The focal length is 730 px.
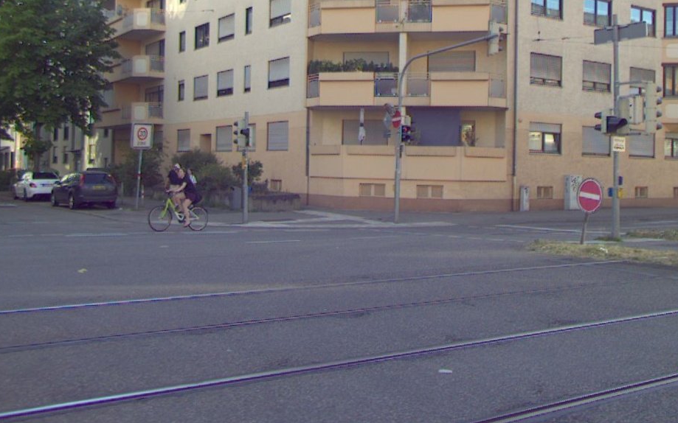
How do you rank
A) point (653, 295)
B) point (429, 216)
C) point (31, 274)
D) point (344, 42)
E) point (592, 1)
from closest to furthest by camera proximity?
point (653, 295) < point (31, 274) < point (429, 216) < point (344, 42) < point (592, 1)

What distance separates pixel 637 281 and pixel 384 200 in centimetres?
1924

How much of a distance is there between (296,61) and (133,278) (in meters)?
23.2

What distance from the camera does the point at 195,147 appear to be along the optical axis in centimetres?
3487

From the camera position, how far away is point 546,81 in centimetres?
3046

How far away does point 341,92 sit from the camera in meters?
28.4

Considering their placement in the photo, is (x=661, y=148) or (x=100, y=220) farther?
(x=661, y=148)

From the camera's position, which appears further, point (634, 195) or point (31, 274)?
point (634, 195)

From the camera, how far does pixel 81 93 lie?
1712 inches

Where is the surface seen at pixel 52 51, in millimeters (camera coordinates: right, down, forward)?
(-16136, -8639, 39946)

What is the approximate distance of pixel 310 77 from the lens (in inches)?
1133

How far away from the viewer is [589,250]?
1264 centimetres

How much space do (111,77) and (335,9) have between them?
23.7 m

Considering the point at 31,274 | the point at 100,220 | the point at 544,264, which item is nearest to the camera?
the point at 31,274

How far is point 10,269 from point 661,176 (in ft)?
106

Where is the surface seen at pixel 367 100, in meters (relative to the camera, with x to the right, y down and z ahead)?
(1.14, -4.25, 28.69)

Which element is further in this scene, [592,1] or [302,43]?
[592,1]

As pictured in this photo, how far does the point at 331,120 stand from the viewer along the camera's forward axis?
1211 inches

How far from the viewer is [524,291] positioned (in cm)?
859

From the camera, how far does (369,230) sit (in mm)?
18507

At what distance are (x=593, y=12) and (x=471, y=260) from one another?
24.7 meters

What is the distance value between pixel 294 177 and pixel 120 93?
828 inches

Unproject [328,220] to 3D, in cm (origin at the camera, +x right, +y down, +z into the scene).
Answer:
(-33, 25, 2235)
